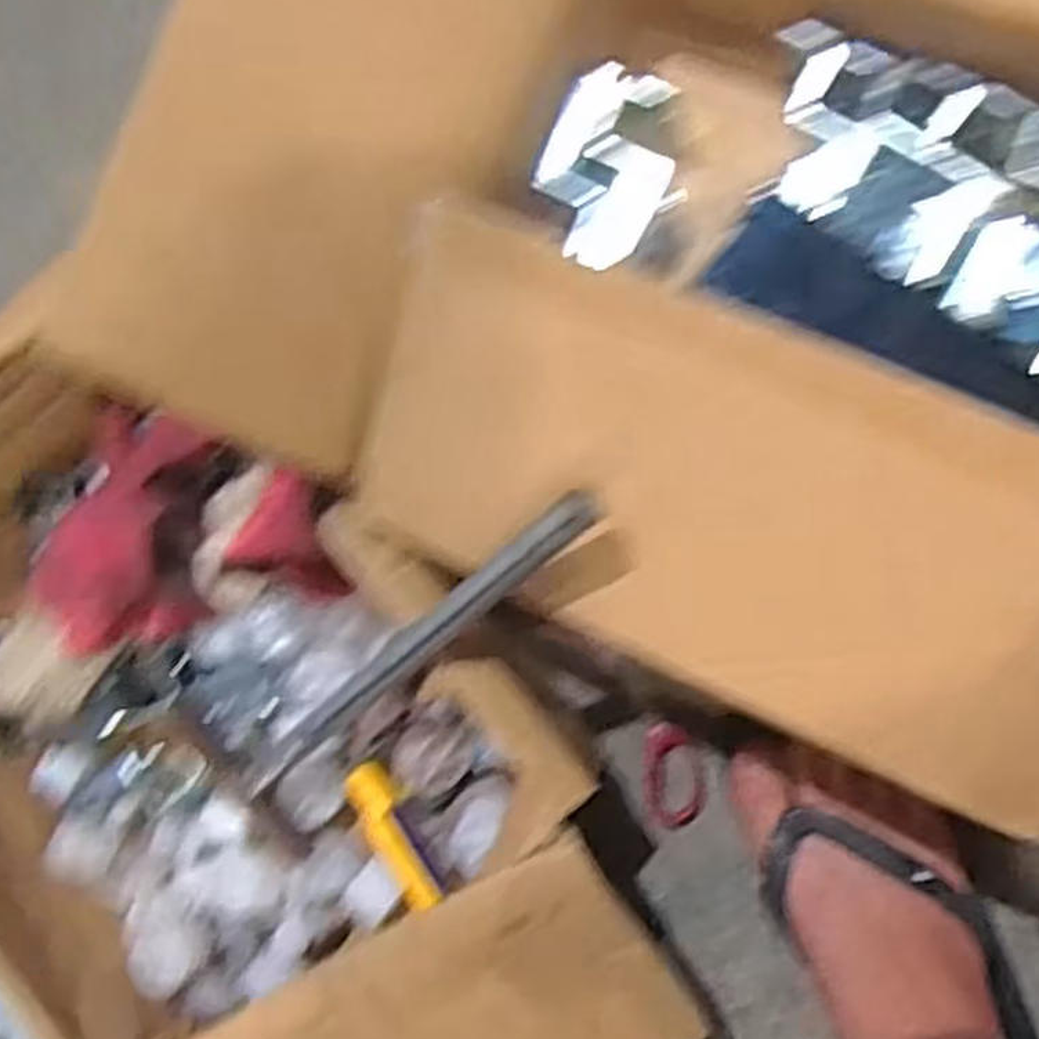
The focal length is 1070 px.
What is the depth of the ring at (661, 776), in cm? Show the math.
Endpoints: (673, 724), (672, 832)
Physical span ≈ 5.8 cm
Apparent span = √((673 − 672)² + (832 − 724)²) = 108 px
Distance from the camera = focal length × physical span / apparent span = 1070 × 5.8 / 108 = 57.5 cm
